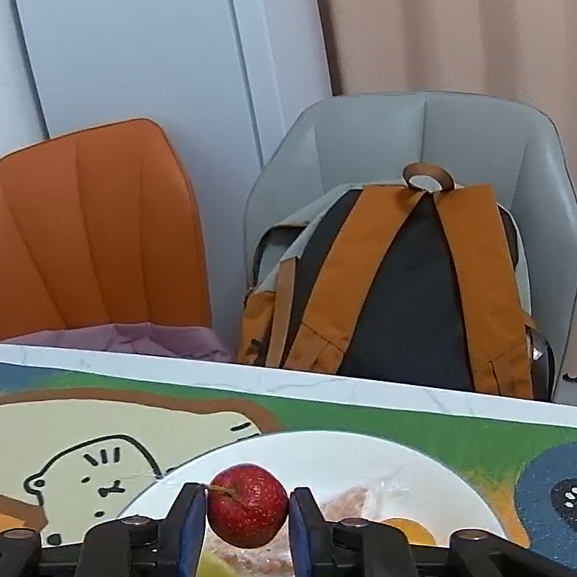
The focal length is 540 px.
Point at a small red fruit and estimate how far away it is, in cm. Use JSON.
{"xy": [248, 498], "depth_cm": 13.2}
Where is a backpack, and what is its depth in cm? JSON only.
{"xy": [405, 282], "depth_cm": 58.9}
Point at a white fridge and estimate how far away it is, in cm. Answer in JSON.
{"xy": [171, 6], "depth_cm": 82.2}
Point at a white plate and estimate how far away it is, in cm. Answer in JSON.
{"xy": [328, 463], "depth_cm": 30.0}
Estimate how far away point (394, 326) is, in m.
0.58
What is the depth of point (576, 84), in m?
0.98
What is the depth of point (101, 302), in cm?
105.3
